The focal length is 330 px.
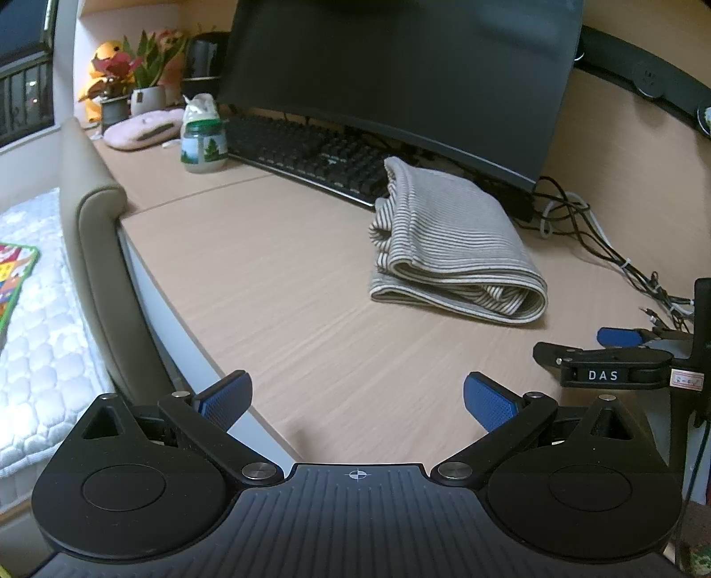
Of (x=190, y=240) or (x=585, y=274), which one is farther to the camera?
(x=585, y=274)

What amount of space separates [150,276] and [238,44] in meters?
0.62

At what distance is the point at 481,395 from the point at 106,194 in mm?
453

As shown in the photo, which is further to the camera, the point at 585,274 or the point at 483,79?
the point at 585,274

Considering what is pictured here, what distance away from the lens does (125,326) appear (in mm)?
430

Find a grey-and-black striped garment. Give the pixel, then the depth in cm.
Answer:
[449,240], 29.0 cm

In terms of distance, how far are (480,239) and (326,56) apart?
0.41m

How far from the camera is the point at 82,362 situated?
1.581ft

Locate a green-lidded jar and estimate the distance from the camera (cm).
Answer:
(203, 147), 45.8 cm

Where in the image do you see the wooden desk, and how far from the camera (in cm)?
(311, 311), 27.0 cm

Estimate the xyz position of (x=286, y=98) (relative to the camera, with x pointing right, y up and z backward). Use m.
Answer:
(-0.128, 0.371, -0.536)

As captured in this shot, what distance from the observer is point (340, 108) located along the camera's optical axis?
0.47m

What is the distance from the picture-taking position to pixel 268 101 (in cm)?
56.5

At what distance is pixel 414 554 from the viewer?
0.04 metres

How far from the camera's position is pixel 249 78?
0.58 m

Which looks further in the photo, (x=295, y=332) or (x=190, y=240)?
(x=190, y=240)

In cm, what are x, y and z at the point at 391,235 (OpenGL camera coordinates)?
(3.1, 5.2, -27.9)

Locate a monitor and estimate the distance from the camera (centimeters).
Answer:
(400, 76), 39.0 centimeters

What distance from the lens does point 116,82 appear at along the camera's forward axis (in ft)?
2.14

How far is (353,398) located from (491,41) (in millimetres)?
424
